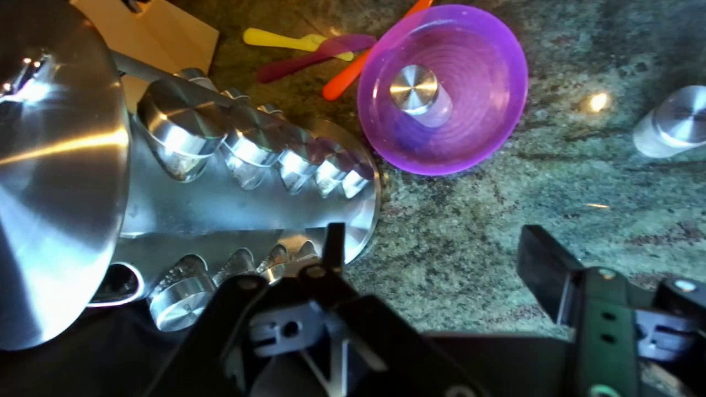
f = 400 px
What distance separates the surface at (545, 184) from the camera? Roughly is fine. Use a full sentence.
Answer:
From the lens, the surface at (545, 184) is about 42 cm away.
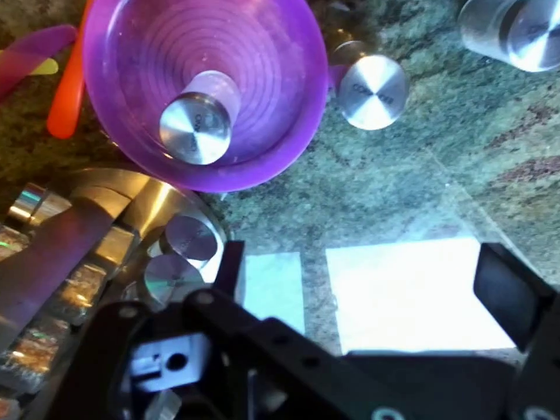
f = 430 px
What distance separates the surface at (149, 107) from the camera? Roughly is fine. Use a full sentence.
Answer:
From the lens, the surface at (149, 107) is about 36 cm away.
